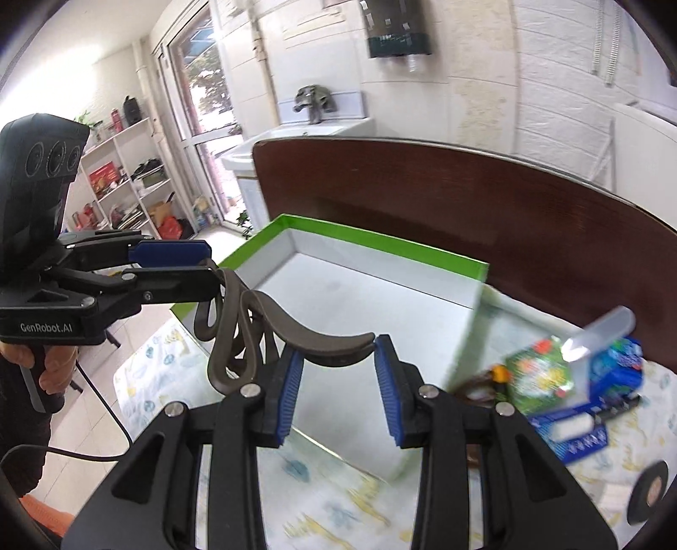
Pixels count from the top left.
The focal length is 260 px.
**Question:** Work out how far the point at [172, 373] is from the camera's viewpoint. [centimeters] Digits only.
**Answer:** 27.2

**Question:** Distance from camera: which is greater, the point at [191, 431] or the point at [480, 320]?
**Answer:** point at [480, 320]

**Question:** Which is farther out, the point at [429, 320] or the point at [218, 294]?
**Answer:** point at [429, 320]

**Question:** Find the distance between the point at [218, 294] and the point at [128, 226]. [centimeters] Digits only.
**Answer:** 214.4

